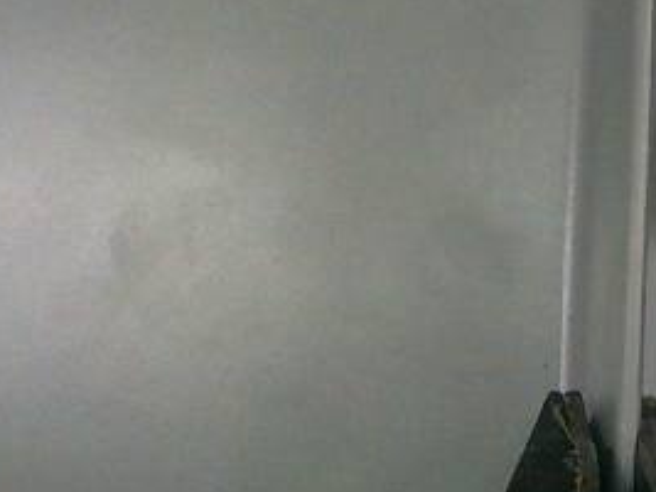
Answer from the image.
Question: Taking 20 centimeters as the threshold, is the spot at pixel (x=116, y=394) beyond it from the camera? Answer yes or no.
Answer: No

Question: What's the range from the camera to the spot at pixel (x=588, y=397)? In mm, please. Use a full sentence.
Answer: The spot at pixel (x=588, y=397) sits 90 millimeters from the camera.

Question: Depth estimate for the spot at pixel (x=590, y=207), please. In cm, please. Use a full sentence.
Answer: The distance from the camera to the spot at pixel (x=590, y=207) is 10.7 centimeters.

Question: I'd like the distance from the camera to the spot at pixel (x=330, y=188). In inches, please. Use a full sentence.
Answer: From where the picture was taken, the spot at pixel (x=330, y=188) is about 4.7 inches away.

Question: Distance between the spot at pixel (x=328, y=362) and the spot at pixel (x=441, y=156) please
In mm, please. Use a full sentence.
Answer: The direct distance between the spot at pixel (x=328, y=362) and the spot at pixel (x=441, y=156) works out to 27 millimeters.

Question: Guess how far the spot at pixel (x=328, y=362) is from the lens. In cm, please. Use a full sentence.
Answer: Looking through the camera, the spot at pixel (x=328, y=362) is about 11.4 centimeters away.

